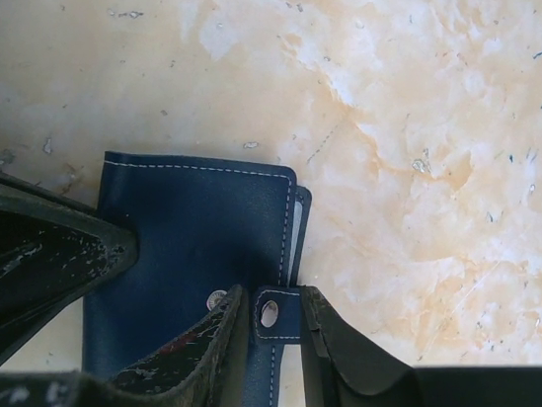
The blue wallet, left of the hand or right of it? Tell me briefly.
Hmm, left.
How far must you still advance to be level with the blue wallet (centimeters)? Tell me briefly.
2cm.
